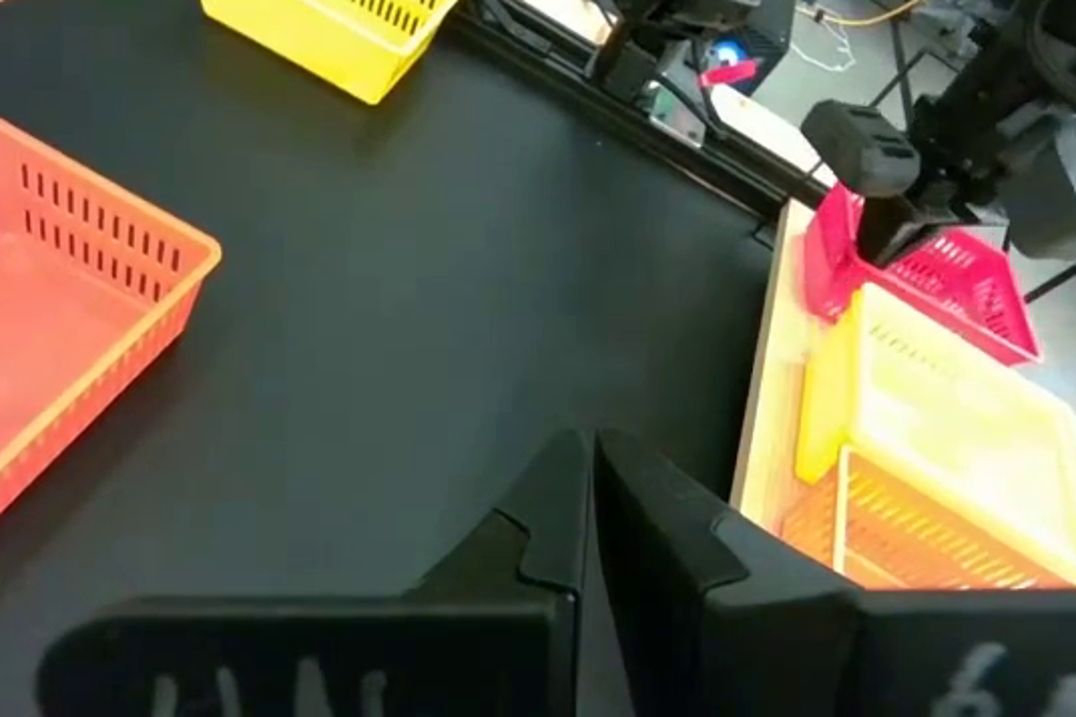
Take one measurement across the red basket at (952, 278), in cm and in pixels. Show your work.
Real size ≈ 15.5 cm
Edge pixels: (805, 241), (1030, 326)
Apparent size = √((1030 - 805)² + (326 - 241)²) = 241 px
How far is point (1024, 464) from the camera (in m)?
0.34
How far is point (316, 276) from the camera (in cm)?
35.3
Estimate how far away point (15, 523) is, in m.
0.24
